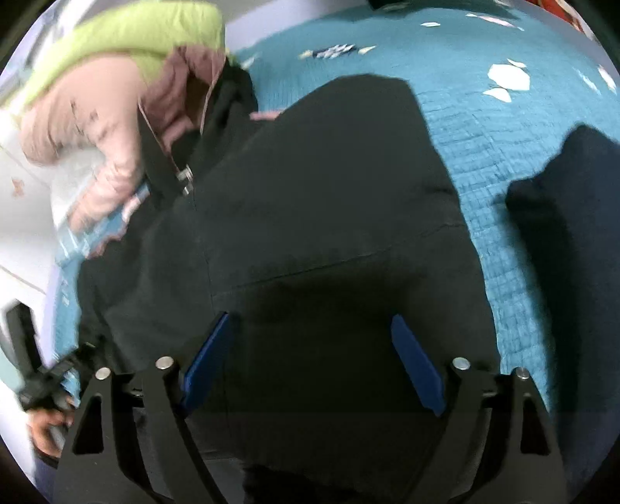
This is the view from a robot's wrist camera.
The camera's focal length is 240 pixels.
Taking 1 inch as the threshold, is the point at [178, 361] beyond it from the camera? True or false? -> true
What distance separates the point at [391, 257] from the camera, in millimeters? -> Depth: 133 millimeters.
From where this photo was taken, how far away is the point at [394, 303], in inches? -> It's about 4.8 inches away.
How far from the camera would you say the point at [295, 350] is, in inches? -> 5.1 inches, roughly.
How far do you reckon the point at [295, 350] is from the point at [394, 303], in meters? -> It's about 0.062 meters.
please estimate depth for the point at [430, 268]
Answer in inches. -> Its depth is about 4.9 inches.
